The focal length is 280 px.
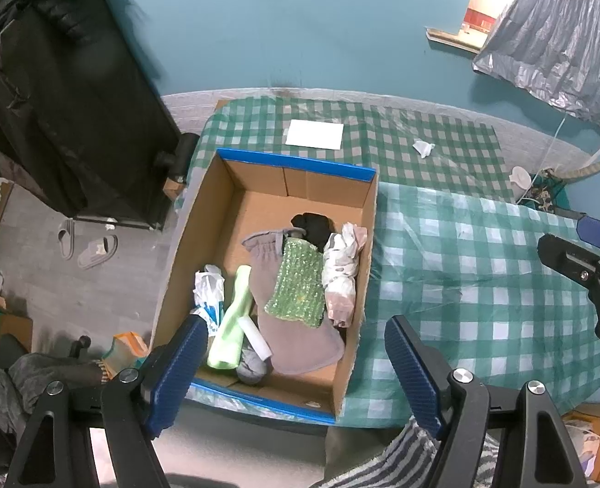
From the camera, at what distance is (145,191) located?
1.034m

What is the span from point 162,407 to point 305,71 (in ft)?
3.368

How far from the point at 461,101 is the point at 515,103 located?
0.806 ft

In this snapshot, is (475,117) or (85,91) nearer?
(85,91)

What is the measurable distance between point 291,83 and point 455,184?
26.83 inches

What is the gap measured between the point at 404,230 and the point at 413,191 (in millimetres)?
77

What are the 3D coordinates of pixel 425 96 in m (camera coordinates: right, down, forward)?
(0.467, -0.545, 0.869)

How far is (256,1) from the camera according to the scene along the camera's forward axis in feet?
1.931

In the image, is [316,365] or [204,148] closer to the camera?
[316,365]

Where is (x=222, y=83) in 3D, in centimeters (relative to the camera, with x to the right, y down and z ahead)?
(-29.5, -61.4, 93.0)

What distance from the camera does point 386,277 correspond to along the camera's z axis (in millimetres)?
408

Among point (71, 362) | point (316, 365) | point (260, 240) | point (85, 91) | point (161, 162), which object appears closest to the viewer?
point (316, 365)

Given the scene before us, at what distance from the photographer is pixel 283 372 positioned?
1.143 feet

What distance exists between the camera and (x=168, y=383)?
0.245 feet

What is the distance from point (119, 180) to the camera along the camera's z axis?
0.854 metres

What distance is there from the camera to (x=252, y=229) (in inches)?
17.35

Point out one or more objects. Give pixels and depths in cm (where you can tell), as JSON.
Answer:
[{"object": "black covered rack", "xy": [48, 117]}, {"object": "green sequined pouch", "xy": [299, 284], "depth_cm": 35.0}, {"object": "checked table", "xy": [471, 255], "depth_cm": 41.2}, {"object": "cardboard box", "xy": [368, 221]}, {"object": "grey cloth", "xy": [297, 342], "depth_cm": 34.0}, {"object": "pale green roll", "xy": [232, 314], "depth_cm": 36.8}]

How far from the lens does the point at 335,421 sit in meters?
0.249
